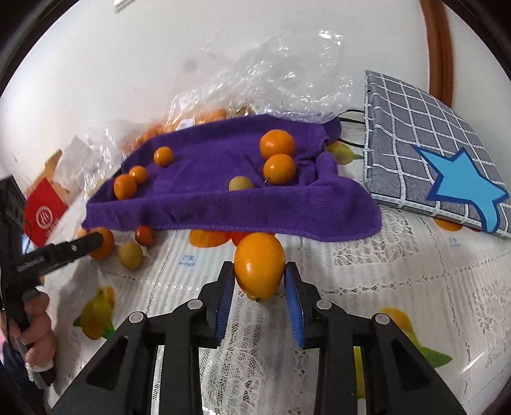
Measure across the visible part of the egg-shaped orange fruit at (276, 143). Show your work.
True span ≈ 4.1 cm
Endpoints: (259, 146), (294, 140)
Apparent span = √((294 - 259)² + (146 - 140)²) = 36 px
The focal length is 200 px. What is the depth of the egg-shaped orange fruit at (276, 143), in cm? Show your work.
Depth = focal length × true span / apparent span = 200 × 4.1 / 36 = 22.8 cm
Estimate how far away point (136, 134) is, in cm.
38.6
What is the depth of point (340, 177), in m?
0.141
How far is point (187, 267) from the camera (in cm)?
15.8
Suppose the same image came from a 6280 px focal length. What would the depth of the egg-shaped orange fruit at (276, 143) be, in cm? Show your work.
Depth = focal length × true span / apparent span = 6280 × 4.1 / 36 = 715.2 cm
